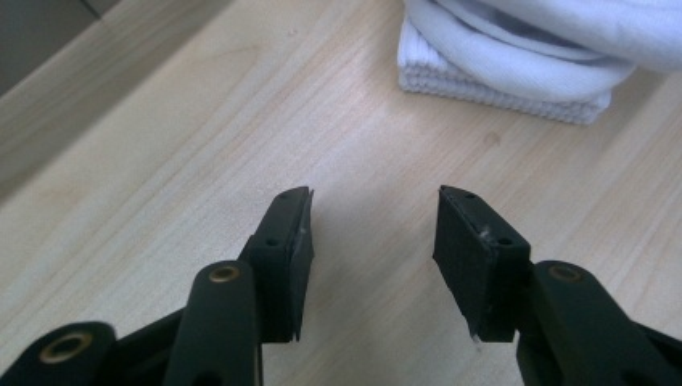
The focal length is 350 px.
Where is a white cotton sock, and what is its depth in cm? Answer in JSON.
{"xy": [531, 76], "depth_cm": 10.5}
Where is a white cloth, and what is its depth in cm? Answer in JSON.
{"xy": [430, 76], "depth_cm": 12.2}
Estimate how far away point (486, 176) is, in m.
0.126
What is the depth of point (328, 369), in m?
0.111
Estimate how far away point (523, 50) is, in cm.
10.5
